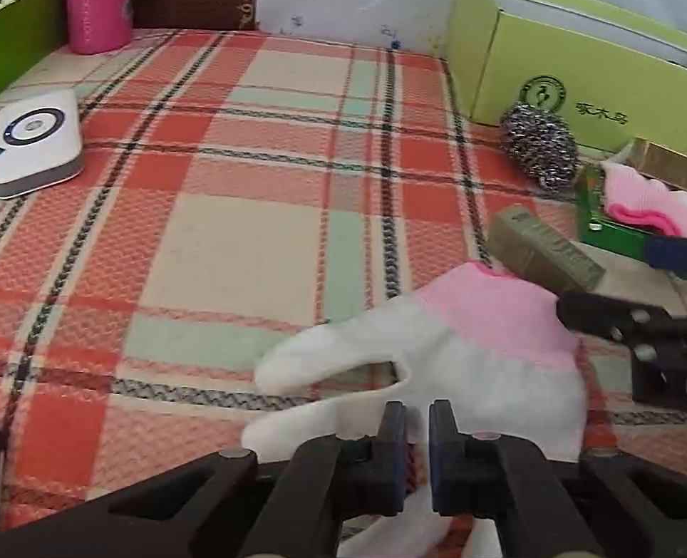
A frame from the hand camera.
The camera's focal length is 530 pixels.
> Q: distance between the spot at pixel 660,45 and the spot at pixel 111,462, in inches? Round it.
~23 inches
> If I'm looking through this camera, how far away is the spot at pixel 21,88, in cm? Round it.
~35 centimetres
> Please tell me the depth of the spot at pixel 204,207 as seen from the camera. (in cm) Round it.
~27 centimetres
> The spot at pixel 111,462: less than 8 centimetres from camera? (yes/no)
no
